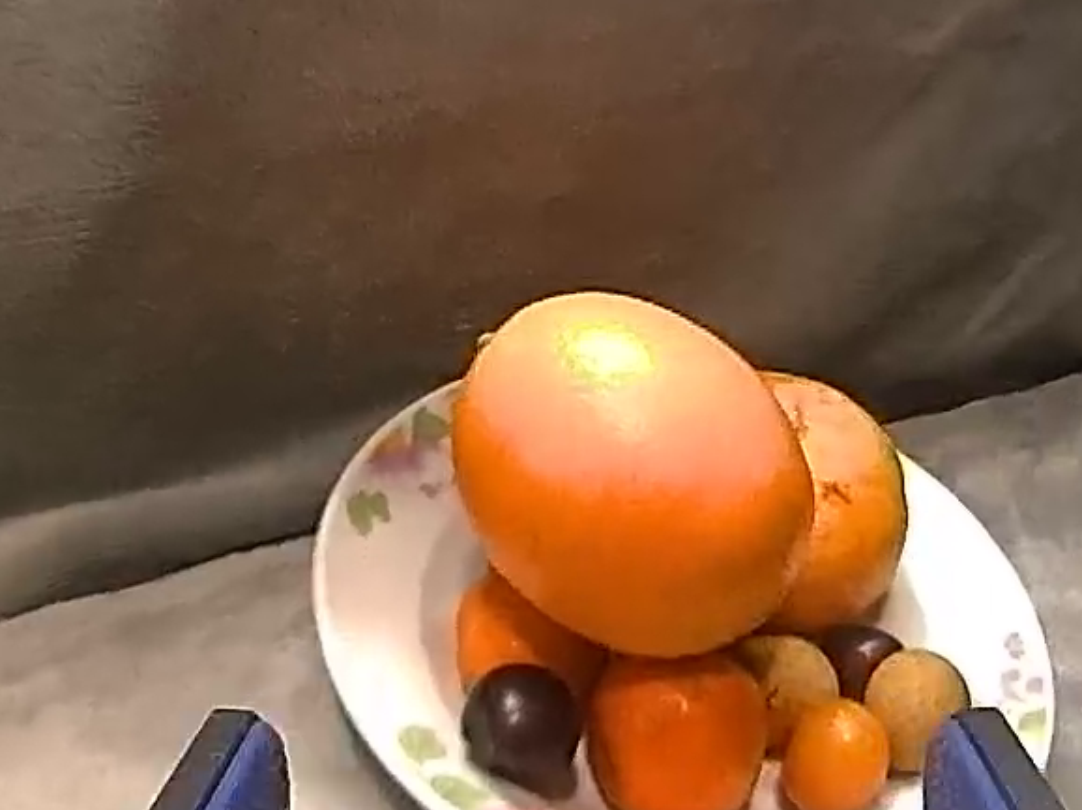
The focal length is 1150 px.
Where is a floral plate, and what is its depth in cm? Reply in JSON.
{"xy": [395, 547], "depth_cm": 26.7}
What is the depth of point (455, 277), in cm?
27.7
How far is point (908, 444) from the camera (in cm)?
38.4
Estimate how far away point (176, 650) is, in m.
0.25
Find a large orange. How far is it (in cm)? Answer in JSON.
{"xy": [624, 462], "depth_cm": 20.3}
